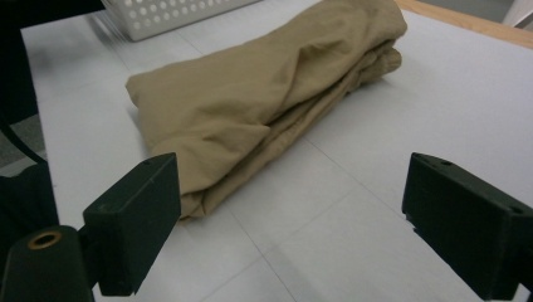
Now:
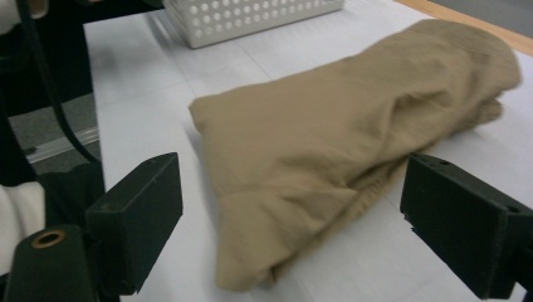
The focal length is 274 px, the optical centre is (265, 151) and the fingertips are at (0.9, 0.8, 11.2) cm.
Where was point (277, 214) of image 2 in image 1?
[198, 151]
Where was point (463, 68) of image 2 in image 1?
[361, 23]
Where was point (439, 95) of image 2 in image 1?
[338, 44]
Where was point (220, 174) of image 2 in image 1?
[151, 131]
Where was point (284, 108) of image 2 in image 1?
[212, 75]
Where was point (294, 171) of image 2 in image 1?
[215, 118]
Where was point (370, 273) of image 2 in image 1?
[293, 200]
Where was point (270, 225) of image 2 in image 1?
[192, 161]
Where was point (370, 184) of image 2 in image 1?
[288, 126]
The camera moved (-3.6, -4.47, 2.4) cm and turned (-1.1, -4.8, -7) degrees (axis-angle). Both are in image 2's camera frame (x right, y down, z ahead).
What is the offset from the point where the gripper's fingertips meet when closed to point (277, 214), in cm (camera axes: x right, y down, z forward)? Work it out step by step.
Match in image 1: (198, 151)
Lens distortion: small
Without the rotation = (198, 151) rotated by (1.1, 4.8, 7) degrees = (223, 139)
Shift in y = 139 - 214 = -75 px
Pixels from centre = 139 - 151 = -12 px
Depth = (focal length * move down - pixels from centre * move ahead) / shift = (274 * (-4.47) - (-12) * 2.4) / (-75) = (-1224.78 - (-28.8)) / (-75) = -1195.98 / (-75) = 15.9 cm
Right of the camera = (x - centre x) * depth / focal length = (277 - 265) * 15.9 / 274 = 0.7 cm
Down from the camera = (y - centre y) * depth / focal length = (214 - 151) * 15.9 / 274 = 3.7 cm
Offset = (right, down, depth) - fingertips = (0.7, 3.7, 15.9) - (0.9, 0.8, 11.2) = (-0.2, 2.9, 4.7) cm
If I closed now, would that point be between the fingertips? no
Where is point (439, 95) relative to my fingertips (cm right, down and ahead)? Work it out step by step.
Match in image 1: (338, 44)
Lens distortion: small
Without the rotation = (338, 44) rotated by (1.1, 4.8, 7) degrees = (377, 46)
Shift in x = 377 - 439 = -62 px
Pixels from centre = 377 - 265 = 112 px
Depth = (focal length * move right - pixels from centre * move ahead) / shift = (274 * (-3.6) - 112 * 2.4) / (-62) = (-986.4 - 268.8) / (-62) = -1255.2 / (-62) = 20.2 cm
Right of the camera = (x - centre x) * depth / focal length = (439 - 265) * 20.2 / 274 = 12.8 cm
Down from the camera = (y - centre y) * depth / focal length = (95 - 151) * 20.2 / 274 = -4.1 cm
Offset = (right, down, depth) - fingertips = (12.8, -4.1, 20.2) - (0.9, 0.8, 11.2) = (11.9, -4.9, 9.0) cm
If I closed now, would that point be between the fingertips? no
